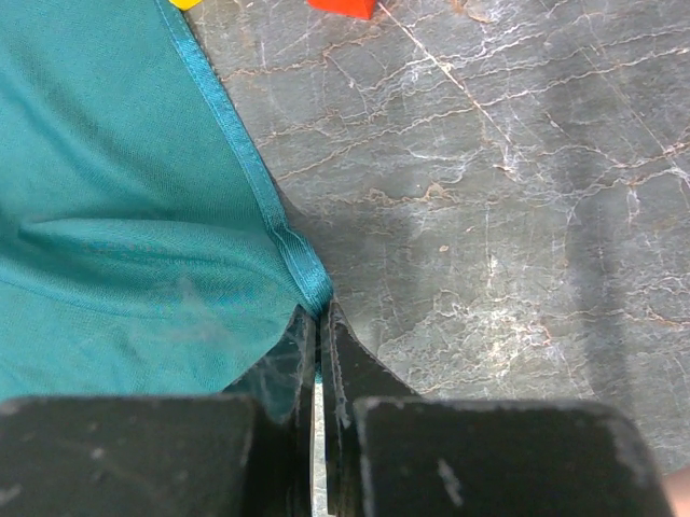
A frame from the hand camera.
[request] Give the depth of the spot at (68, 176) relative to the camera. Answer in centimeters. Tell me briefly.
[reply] Roughly 20.5 cm.
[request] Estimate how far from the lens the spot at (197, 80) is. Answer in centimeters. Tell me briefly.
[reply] It's 19.1 cm away.
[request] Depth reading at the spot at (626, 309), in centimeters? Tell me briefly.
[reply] Maybe 17.7 cm.
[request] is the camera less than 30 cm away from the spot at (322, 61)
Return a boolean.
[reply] True
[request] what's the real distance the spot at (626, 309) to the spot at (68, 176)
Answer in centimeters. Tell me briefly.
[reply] Somewhere around 23.9 cm.
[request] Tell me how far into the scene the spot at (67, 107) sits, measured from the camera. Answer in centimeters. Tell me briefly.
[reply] Somewhere near 20.0 cm.
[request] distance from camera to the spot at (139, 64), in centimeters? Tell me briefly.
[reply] It's roughly 19.3 cm from the lens.
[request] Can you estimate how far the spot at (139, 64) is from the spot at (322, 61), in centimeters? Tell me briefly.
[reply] I get 7.9 cm.
